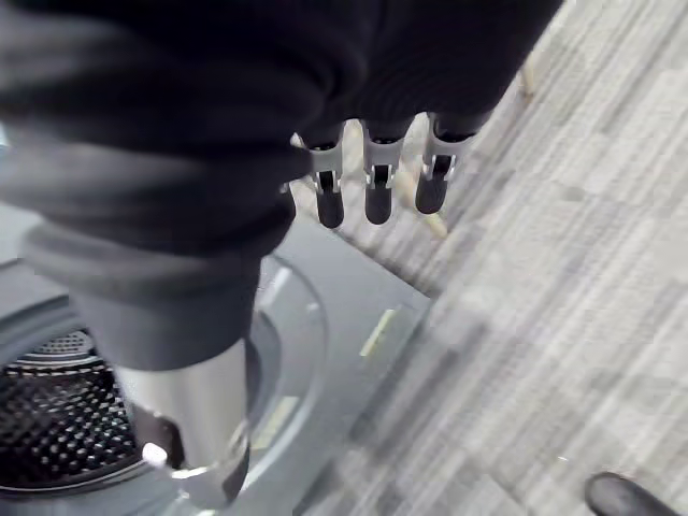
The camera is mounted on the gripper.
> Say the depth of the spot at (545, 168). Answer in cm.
60.3
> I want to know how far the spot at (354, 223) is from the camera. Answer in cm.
81.9
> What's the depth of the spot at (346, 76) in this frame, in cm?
6.3
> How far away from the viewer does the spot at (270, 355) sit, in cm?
39.9
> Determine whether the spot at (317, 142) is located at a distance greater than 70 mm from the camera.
yep
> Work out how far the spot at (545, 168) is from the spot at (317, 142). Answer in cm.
62.5
